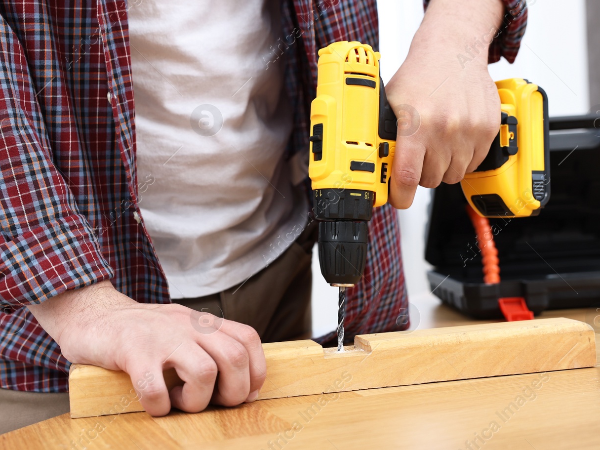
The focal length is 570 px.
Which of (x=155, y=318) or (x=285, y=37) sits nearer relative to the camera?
(x=155, y=318)

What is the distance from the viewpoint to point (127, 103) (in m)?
0.66

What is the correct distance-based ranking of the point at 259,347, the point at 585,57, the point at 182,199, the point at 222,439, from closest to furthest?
the point at 222,439 < the point at 259,347 < the point at 182,199 < the point at 585,57

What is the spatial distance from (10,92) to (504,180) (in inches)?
22.7

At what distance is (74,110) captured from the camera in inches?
26.5

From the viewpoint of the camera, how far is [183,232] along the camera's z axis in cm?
77

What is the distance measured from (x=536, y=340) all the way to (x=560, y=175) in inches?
23.6

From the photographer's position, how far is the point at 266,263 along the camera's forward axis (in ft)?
2.81

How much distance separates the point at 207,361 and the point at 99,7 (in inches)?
16.0

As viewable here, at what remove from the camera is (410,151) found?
24.7 inches

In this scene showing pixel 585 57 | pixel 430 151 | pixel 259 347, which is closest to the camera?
pixel 259 347

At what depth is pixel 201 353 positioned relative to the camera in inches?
19.6

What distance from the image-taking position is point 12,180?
0.55 m

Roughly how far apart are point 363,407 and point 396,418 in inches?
1.7

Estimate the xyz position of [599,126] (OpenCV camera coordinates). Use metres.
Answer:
(0.56, -0.18, 1.05)

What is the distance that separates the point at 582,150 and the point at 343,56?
0.70 meters

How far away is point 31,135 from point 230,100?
28 cm

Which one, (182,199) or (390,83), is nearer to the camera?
(390,83)

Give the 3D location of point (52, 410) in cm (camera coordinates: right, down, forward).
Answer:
(-30, 23, 70)

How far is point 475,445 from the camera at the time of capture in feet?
1.36

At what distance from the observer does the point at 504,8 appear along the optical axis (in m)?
0.79

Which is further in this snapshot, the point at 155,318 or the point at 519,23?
the point at 519,23

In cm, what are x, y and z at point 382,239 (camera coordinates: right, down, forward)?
(13, 2, 88)
